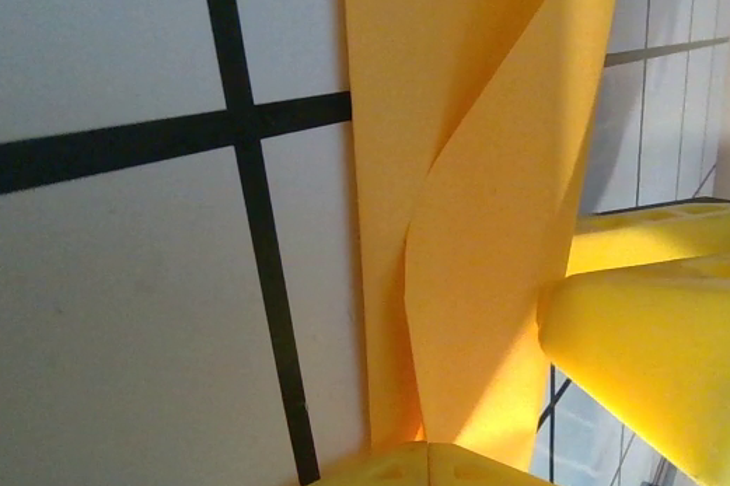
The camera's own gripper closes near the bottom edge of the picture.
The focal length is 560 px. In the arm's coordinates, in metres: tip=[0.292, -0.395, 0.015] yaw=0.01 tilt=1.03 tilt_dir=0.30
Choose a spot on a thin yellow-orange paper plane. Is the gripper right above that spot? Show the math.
Thin yellow-orange paper plane: at (458, 210)
Spot straight below the gripper: (381, 456)
Offset right in the picture ≈ 0.015 m
Offset up in the picture ≈ 0.043 m
Picture right, in the arm's axes = (cos(yaw), sin(yaw)) = (cos(0.01), sin(0.01)) = (1.000, 0.010)
Picture up, in the arm's axes = (-sin(yaw), cos(yaw)) = (-0.010, 1.000)
Move = offset right · picture right + offset up · picture up = 0.015 · (1.000, 0.010) + 0.043 · (-0.010, 1.000) = (0.015, 0.043) m
Goal = tip + move = (0.292, -0.395) + (0.015, 0.043) = (0.307, -0.352) m
Distance to move = √(0.015² + 0.043²) = 0.046 m
Lined up (within 0.02 m)? 0.046 ≥ 0.02, so no
